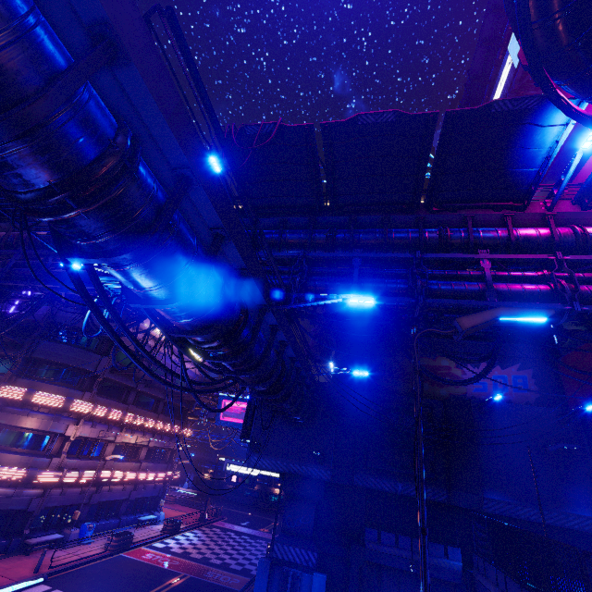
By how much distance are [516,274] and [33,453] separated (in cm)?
3157

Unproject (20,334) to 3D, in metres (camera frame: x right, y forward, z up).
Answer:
(-23.43, 25.20, -3.27)

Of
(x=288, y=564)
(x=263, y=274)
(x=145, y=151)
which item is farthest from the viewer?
(x=288, y=564)

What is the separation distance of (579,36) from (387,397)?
2022cm

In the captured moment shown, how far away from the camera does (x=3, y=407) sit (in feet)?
69.9

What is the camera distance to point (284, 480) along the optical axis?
19.7m

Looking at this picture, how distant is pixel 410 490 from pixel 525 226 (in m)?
17.0

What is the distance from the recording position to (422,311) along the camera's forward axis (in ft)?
39.7

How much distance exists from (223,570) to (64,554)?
11214 millimetres

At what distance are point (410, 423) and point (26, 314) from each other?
2446 centimetres

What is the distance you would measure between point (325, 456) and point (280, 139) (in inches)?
730

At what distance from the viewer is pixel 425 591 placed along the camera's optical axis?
3.15 m

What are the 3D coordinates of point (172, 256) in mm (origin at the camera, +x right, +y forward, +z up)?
(-2254, 5402, 717)

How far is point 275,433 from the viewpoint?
813 inches

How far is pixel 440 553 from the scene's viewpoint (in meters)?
16.3

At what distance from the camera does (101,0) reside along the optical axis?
3.38 m

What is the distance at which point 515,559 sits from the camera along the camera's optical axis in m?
11.7

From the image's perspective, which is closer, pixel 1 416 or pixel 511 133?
pixel 511 133

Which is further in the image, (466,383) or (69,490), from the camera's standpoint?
(69,490)

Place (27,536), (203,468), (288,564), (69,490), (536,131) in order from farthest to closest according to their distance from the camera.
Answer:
(203,468), (69,490), (27,536), (288,564), (536,131)

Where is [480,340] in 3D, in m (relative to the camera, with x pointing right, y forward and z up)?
(15.56, 24.95, -3.78)

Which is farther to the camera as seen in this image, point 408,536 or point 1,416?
point 1,416

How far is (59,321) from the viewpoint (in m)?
24.3
